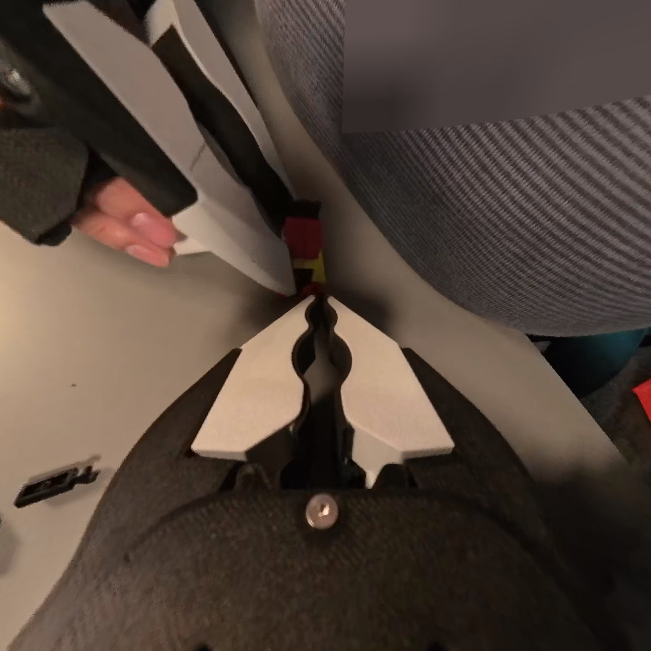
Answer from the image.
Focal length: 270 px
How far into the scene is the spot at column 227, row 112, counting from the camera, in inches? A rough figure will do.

about 4 inches

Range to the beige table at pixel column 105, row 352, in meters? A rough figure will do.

about 0.12 meters

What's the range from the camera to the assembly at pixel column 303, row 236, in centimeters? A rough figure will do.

about 13 centimeters

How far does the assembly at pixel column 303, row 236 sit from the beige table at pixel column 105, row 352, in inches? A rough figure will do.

about 4 inches

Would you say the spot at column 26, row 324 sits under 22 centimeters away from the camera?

yes

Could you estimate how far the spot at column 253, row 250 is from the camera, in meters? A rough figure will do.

about 0.10 meters

